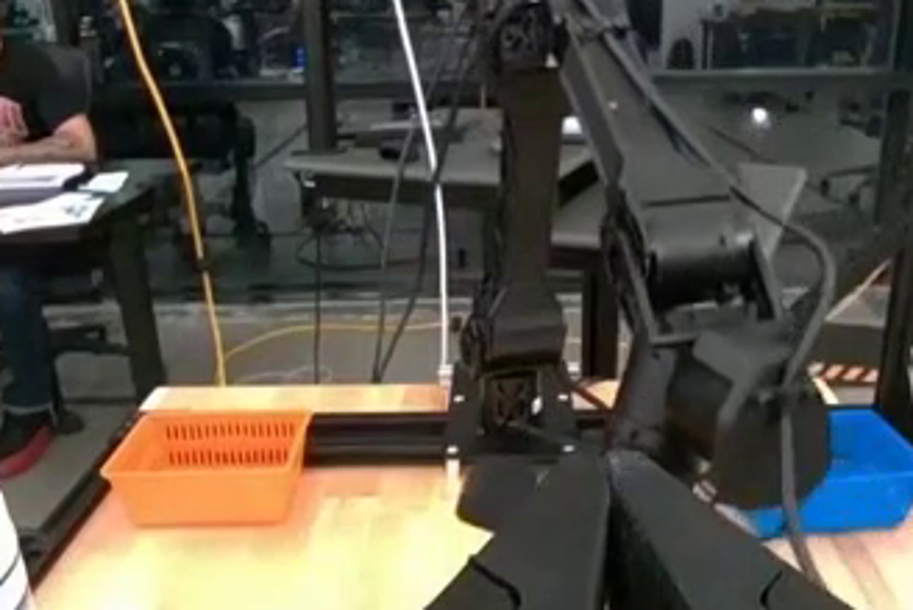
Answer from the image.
How far back from the lens is the orange basket?
Answer:
about 730 mm
For a two-finger grasp, how wide is the orange basket?
Answer:
about 158 mm
